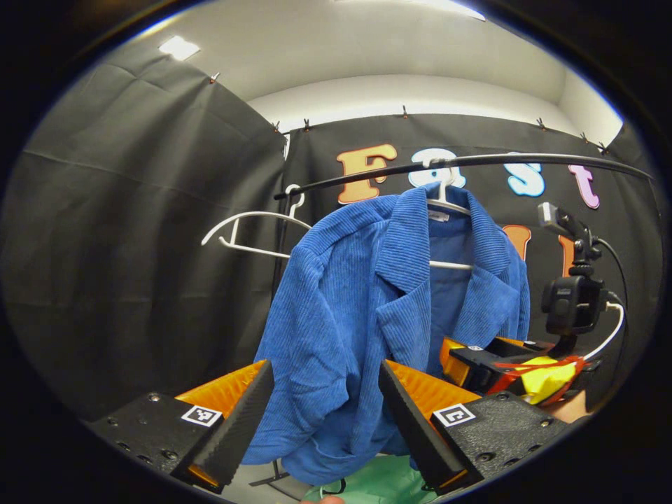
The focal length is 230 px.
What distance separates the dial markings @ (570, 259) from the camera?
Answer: no dial markings visible
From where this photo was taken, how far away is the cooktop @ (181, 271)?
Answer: cooktop not found
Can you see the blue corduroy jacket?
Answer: yes
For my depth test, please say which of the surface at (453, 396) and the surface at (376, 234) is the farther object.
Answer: the surface at (376, 234)
